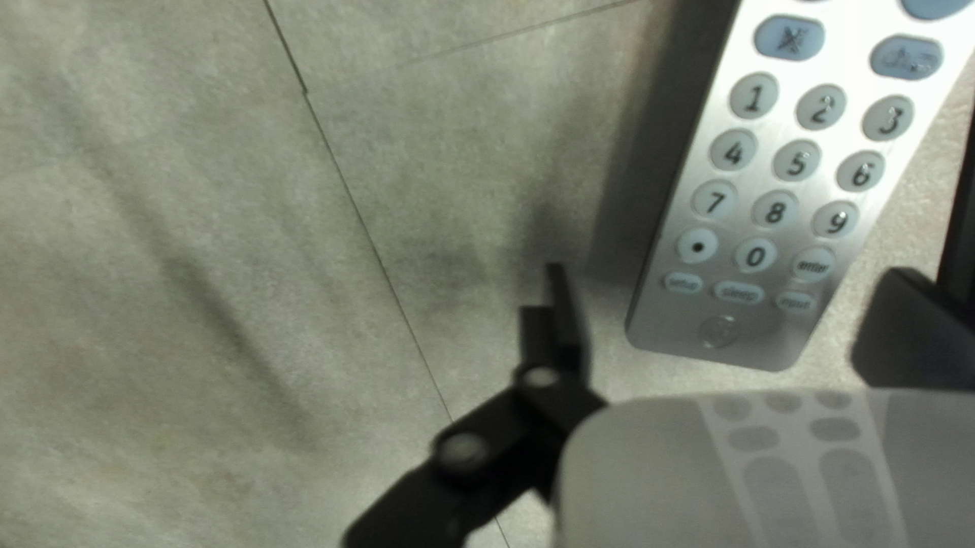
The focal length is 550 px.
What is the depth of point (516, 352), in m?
0.193
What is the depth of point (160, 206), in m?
0.173
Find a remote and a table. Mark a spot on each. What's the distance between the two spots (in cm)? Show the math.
Remote: pixel (747, 229), depth ≈ 12.9 cm
Table: pixel (436, 182), depth ≈ 15.9 cm
Difference across the image ≈ 7.8 cm
Depth difference = 15.9 − 12.9 = 3.0 cm
Total distance = √(difference across the image² + depth difference²) = √(7.8² + 3.0²) = 8.4 cm
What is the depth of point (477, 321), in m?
0.187
